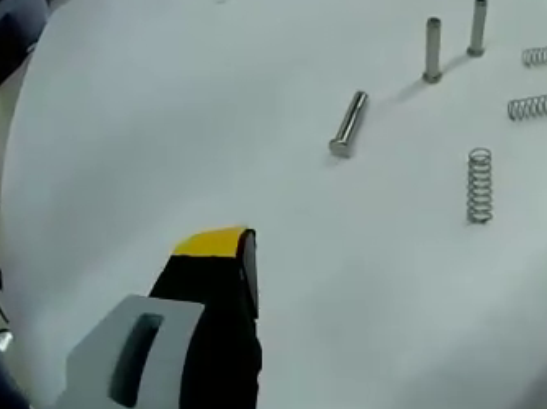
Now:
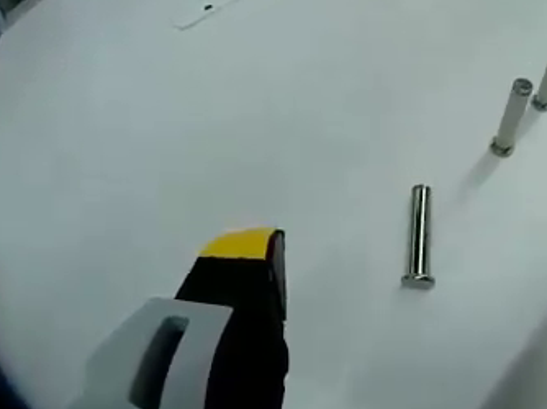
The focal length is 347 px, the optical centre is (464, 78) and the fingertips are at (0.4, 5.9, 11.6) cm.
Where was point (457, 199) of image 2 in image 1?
[385, 108]
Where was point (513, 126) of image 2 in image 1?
[436, 57]
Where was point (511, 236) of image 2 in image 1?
[420, 134]
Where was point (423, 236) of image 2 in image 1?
[353, 120]
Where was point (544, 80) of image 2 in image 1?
[473, 32]
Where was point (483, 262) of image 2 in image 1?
[393, 147]
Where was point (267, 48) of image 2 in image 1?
[279, 18]
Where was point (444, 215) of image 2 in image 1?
[373, 115]
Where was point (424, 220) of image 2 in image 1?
[358, 111]
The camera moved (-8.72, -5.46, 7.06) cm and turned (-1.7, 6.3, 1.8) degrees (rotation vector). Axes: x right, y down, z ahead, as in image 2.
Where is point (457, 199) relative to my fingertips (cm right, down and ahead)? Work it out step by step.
Same point in image 1: (385, 108)
Lens distortion: small
Without the rotation = (385, 108) rotated by (1.7, -6.3, -1.8) degrees = (345, 102)
Parallax in x = 345 - 457 = -112 px
Pixels from centre = 345 - 464 = -119 px
Depth = (focal length × move right - pixels from centre × move ahead) / parallax = (347 × (-8.72) - (-119) × 7.06) / (-112) = (-3025.84 - (-840.14)) / (-112) = -2185.7 / (-112) = 19.5 cm
Right of the camera ≈ -0.4 cm
Down from the camera ≈ 7.2 cm
From the fingertips = (right, down, depth) - fingertips = (-0.4, 7.2, 19.5) - (0.4, 5.9, 11.6) = (-0.8, 1.3, 7.9) cm
Between the fingers? no
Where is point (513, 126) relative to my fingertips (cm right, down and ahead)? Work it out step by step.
Same point in image 1: (436, 57)
Lens distortion: small
Without the rotation = (436, 57) rotated by (1.7, -6.3, -1.8) degrees = (396, 48)
Parallax in x = 396 - 513 = -117 px
Pixels from centre = 396 - 464 = -68 px
Depth = (focal length × move right - pixels from centre × move ahead) / parallax = (347 × (-8.72) - (-68) × 7.06) / (-117) = (-3025.84 - (-480.08)) / (-117) = -2545.76 / (-117) = 21.8 cm
Right of the camera = (x - centre x) × depth / focal length = (513 - 464) × 21.8 / 347 = 3.1 cm
Down from the camera = (y - centre y) × depth / focal length = (126 - 78) × 21.8 / 347 = 3.0 cm
From the fingertips = (right, down, depth) - fingertips = (3.1, 3.0, 21.8) - (0.4, 5.9, 11.6) = (2.7, -2.9, 10.2) cm
Between the fingers? no
